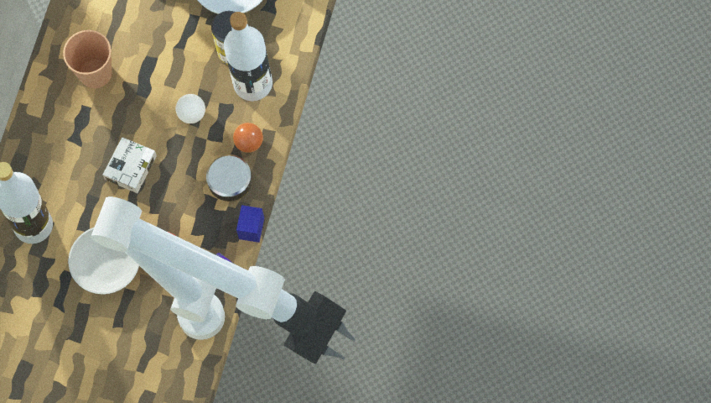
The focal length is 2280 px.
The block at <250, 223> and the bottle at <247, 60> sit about 0.31 m from each other.
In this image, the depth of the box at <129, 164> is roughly 4.34 m.
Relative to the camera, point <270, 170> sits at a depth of 4.35 m.
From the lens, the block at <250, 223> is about 4.26 m away.
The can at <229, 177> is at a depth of 4.32 m.
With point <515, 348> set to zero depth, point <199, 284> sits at -1.06 m.
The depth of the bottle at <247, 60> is 4.22 m.
